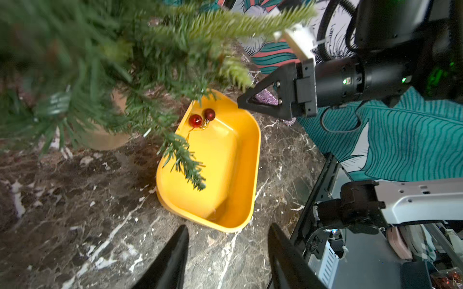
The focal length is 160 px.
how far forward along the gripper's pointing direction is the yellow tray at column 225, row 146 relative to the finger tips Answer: That'd be 27.5 centimetres.
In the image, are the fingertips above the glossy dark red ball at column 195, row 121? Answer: No.
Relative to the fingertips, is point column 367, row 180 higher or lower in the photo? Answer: In the photo, point column 367, row 180 appears higher than the fingertips.
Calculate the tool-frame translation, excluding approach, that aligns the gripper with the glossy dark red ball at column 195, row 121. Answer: Shift 6.9 centimetres left and 3.4 centimetres down.
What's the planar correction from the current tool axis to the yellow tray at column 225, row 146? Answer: It's 0.4 centimetres left and 9.7 centimetres down.
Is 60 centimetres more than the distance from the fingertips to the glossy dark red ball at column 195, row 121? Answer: Yes
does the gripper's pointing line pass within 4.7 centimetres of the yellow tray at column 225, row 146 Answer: No
